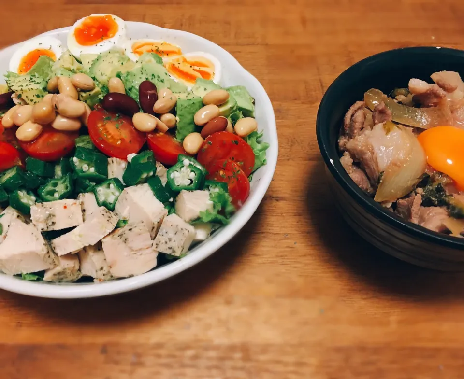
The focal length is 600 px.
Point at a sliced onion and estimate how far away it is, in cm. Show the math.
Pixel: (410, 111)
Edge pixels: (364, 98), (452, 124)
Span in the image = sqrt((452 - 364)**2 + (124 - 98)**2) = 92 px
True span ~ 6.0 cm
Depth = focal length * true span / span in the image = 600 * 6.0 / 92 = 39.1 cm
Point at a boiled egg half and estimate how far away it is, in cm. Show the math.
Pixel: (96, 34)
Edge pixels: (67, 42), (125, 26)
Span in the image = sqrt((125 - 67)**2 + (42 - 26)**2) = 60 px
True span ~ 4.7 cm
Depth = focal length * true span / span in the image = 600 * 4.7 / 60 = 47.0 cm
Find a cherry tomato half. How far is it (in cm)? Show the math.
Pixel: (50, 144)
Edge pixels: (22, 149), (78, 135)
Span in the image = sqrt((78 - 22)**2 + (149 - 135)**2) = 58 px
True span ~ 3.7 cm
Depth = focal length * true span / span in the image = 600 * 3.7 / 58 = 38.3 cm
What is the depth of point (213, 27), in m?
0.561
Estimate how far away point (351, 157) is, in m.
0.383
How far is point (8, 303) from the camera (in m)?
0.389
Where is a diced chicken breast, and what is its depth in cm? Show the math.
Pixel: (86, 232)
Edge pixels: (54, 251), (115, 215)
Span in the image = sqrt((115 - 54)**2 + (251 - 215)**2) = 71 px
True span ~ 4.2 cm
Depth = focal length * true span / span in the image = 600 * 4.2 / 71 = 35.5 cm
